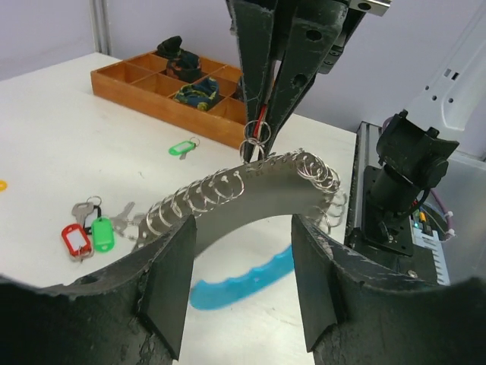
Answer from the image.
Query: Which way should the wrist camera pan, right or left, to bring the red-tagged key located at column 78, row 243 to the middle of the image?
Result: left
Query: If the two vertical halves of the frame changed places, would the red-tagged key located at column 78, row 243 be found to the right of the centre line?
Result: yes
